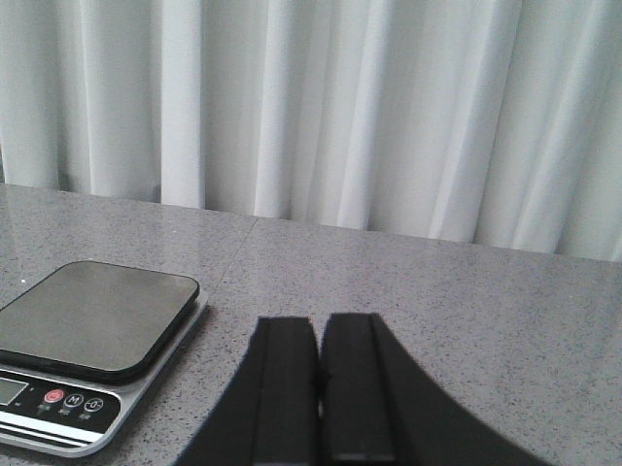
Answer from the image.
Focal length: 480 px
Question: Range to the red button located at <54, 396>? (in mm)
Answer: 328 mm

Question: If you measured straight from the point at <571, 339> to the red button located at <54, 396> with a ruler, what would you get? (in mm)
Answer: 475 mm

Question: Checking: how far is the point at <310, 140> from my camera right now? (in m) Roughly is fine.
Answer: 0.72 m

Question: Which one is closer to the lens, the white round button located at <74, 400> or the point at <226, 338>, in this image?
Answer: the white round button located at <74, 400>

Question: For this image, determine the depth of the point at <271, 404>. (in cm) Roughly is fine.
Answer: 8 cm

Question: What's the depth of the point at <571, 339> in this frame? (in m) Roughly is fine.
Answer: 0.50 m

